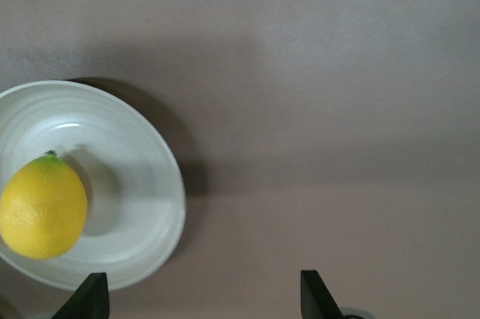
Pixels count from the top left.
Question: To aim at the lemon at (43,202), where should the TCP go, across and up or down in mm?
Answer: left by 127mm, then up by 16mm

Question: If I'm looking through this camera, how far away is the lemon at (43,202) in mm?
Answer: 245mm

